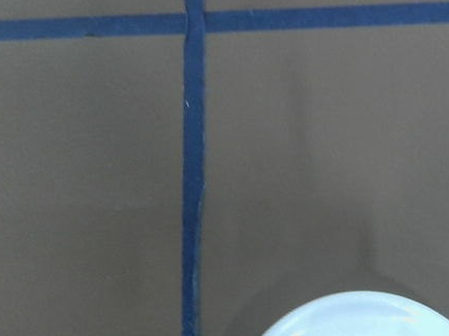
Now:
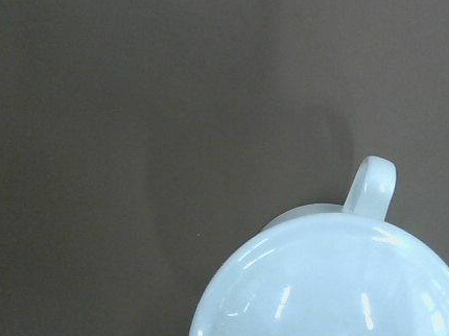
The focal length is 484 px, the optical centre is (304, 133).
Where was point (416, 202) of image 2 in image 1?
out of view
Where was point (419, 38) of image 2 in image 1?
out of view
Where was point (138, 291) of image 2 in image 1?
out of view
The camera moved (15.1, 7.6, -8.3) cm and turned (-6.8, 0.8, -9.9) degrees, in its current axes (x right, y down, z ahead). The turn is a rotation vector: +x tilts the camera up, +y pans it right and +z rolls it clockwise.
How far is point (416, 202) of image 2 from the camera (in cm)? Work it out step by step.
Same point in image 1: out of view, so can't triangulate
Depth by eye ~ 27.9 cm
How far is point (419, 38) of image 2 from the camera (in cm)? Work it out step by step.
Same point in image 1: out of view, so can't triangulate
Depth by eye ~ 27.5 cm
